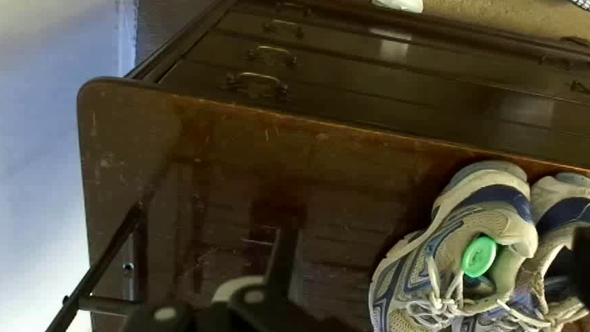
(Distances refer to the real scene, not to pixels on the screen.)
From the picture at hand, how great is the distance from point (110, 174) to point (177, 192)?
74 millimetres

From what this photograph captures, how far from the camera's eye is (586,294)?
14.0 cm

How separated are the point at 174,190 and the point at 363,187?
8.42 inches

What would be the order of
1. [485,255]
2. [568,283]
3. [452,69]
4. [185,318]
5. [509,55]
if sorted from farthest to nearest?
[509,55]
[452,69]
[568,283]
[485,255]
[185,318]

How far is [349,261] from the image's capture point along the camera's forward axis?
0.611 meters

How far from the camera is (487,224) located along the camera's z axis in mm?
460

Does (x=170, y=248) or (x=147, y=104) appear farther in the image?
(x=170, y=248)

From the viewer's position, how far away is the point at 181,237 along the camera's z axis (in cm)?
61.8

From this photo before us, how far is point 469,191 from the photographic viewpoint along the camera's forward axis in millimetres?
500

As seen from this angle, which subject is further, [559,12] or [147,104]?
[559,12]

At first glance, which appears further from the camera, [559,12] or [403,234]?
[559,12]

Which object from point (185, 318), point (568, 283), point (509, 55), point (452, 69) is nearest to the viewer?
point (185, 318)

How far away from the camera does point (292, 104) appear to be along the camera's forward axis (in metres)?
0.567

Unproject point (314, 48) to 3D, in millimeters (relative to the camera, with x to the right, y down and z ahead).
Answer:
(33, -190, 817)

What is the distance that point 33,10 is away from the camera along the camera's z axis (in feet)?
2.944

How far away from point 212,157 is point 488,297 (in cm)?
33.0

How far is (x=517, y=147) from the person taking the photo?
0.554m

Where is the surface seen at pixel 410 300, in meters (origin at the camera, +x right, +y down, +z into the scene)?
(0.131, 0.153, 0.553)

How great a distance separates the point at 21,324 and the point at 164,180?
2.262ft

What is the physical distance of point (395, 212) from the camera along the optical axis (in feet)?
1.867

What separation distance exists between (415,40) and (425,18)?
0.111 metres

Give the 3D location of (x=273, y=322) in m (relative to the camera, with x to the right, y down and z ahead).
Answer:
(-0.004, 0.033, 0.105)

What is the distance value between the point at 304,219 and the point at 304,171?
6.6 centimetres
